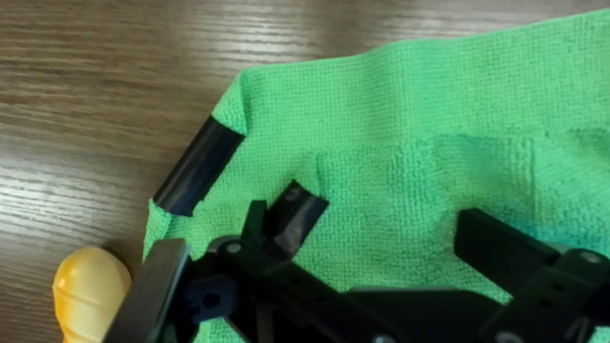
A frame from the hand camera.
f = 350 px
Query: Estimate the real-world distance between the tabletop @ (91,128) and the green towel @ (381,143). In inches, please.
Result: Approximately 5.8in.
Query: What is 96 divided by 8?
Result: 96 divided by 8 is 12.
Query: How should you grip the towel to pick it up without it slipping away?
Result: Pinch a folded edge or corner firmly between your fingers, then lift slowly.
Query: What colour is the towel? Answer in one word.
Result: Green
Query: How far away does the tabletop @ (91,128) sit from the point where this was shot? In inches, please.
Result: Approximately 7.2in.
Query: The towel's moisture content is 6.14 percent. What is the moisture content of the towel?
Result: 6.14 percent
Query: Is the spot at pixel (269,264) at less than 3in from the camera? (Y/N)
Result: N.
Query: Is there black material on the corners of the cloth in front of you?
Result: Yes, there are black patches on the corners of the cloth.
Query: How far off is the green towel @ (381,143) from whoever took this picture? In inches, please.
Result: Approximately 5.9in.
